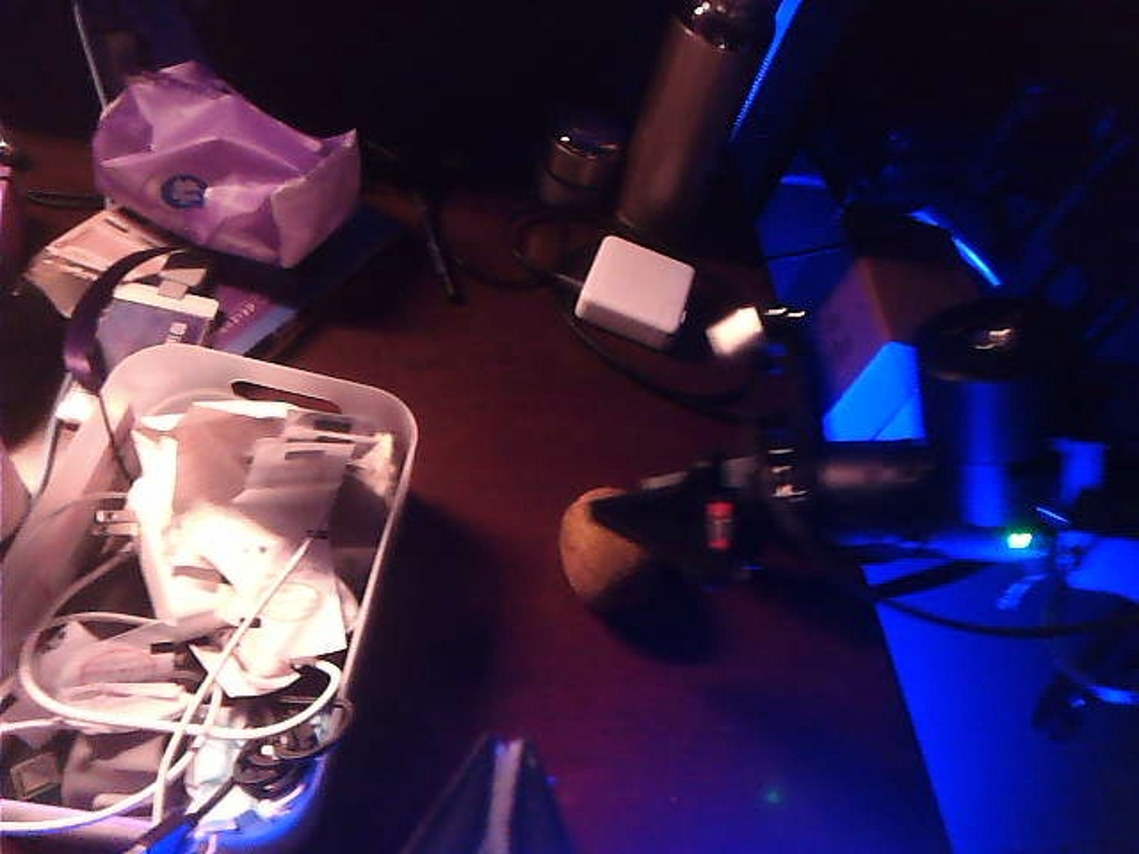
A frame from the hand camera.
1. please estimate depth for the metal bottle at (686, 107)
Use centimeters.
59.4 cm from the camera.
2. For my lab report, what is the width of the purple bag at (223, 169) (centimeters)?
That'd be about 9.4 cm.
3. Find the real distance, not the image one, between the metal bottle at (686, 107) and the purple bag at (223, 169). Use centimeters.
32.1 cm
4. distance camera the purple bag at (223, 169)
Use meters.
0.507 m from the camera.
